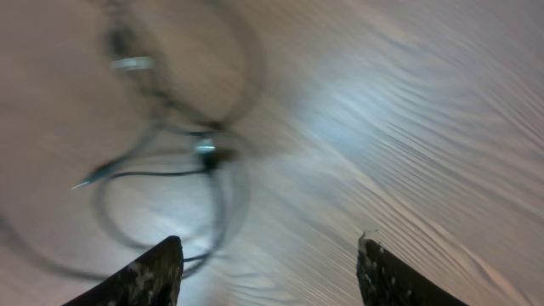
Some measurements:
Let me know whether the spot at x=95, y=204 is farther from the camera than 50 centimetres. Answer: No.
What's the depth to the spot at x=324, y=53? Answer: 25.2 centimetres.
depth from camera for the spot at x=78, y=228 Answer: 29.6 centimetres.
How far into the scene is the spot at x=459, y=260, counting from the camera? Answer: 30.4 centimetres.
